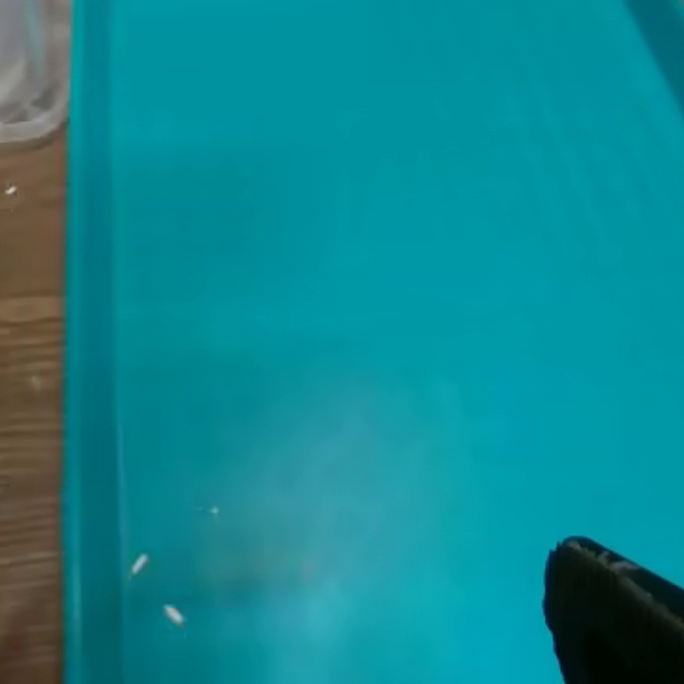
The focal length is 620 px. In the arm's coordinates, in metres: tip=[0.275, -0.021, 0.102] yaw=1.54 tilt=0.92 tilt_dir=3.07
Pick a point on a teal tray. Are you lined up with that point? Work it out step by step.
Teal tray: pixel (466, 335)
Where the gripper would land if lowered straight down: (233, 608)
Error right in the image ~ 0.086 m
Error up in the image ~ 0.098 m
Image right, in the arm's axes = (cos(yaw), sin(yaw)) = (cos(1.54), sin(1.54)) = (0.031, 1.000)
Image up, in the arm's axes = (-sin(yaw), cos(yaw)) = (-1.000, 0.031)
Move = error right * image right + error up * image up = 0.086 * (0.031, 1.000) + 0.098 * (-1.000, 0.031) = (-0.095, 0.089) m
New position = tip + move = (0.275, -0.021) + (-0.095, 0.089) = (0.180, 0.068) m
Distance to move = sqrt((-0.095)**2 + 0.089**2) = 0.130 m
Lined up (within 0.02 m)? 0.130 >= 0.02, so no
